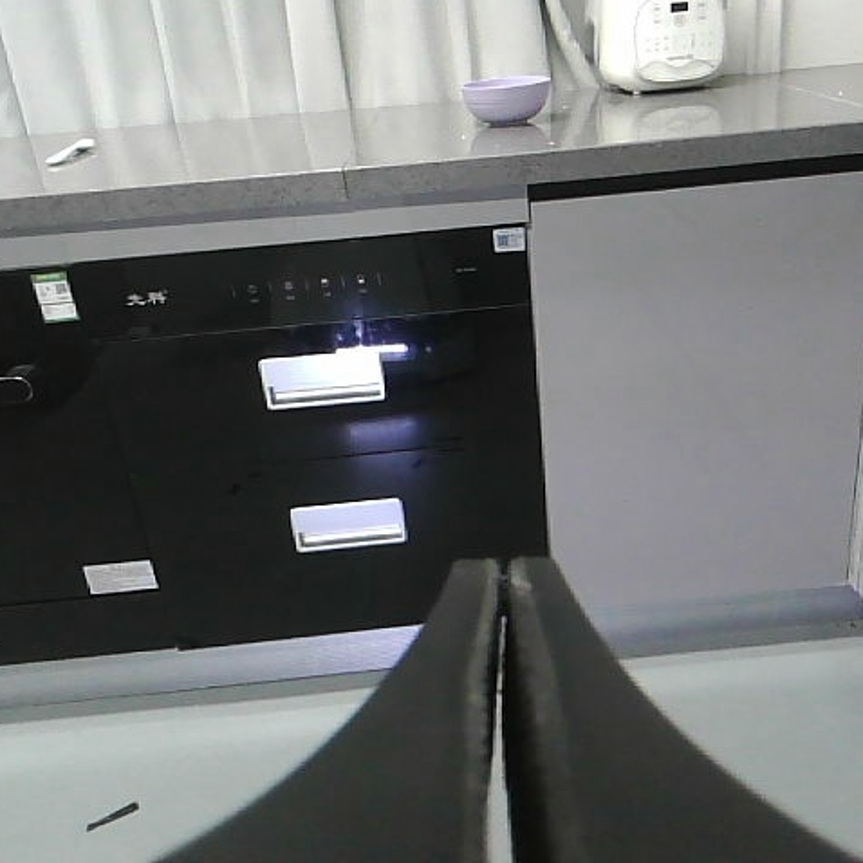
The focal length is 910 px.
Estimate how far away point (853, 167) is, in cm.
115.4
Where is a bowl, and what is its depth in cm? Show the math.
Pixel: (513, 100)
Endpoints: (464, 101), (544, 101)
Size in pixels = 544 - 464 = 80 px
Physical size ≈ 11.5 cm
Depth = focal length · physical size / size in pixels = 910 · 11.5 / 80 = 130.8 cm
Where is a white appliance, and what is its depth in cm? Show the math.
Pixel: (658, 42)
Endpoints: (594, 44), (724, 44)
Size in pixels = 724 - 594 = 130 px
Physical size ≈ 22.9 cm
Depth = focal length · physical size / size in pixels = 910 · 22.9 / 130 = 160.3 cm
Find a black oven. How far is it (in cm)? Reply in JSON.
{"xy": [273, 439], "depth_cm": 128.8}
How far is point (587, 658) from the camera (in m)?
0.092
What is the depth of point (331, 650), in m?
1.466
